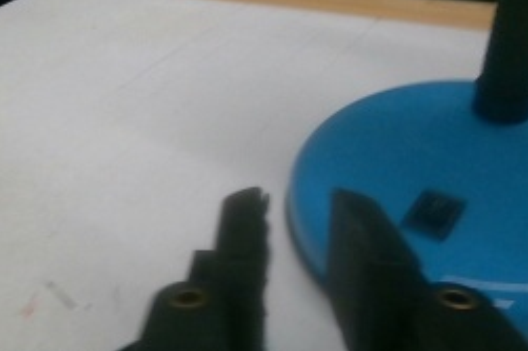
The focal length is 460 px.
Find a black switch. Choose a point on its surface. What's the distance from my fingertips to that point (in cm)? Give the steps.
Where the fingertips would meet: pixel (296, 240), depth ~ 11.2 cm
Black switch: pixel (432, 213), depth ~ 15.8 cm
Forward = object depth - fingertip depth = 15.8 - 11.2 = 4.6 cm
Right of the fingertips ~ 5.1 cm
Down from the fingertips ~ -0.7 cm
Straight-line distance = sqrt(forward**2 + right**2 + down**2) = sqrt(4.6**2 + 5.1**2 + (-0.7)**2) = 6.9 cm
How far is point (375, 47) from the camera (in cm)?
31.1
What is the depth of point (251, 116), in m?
0.267
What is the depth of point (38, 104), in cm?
31.2
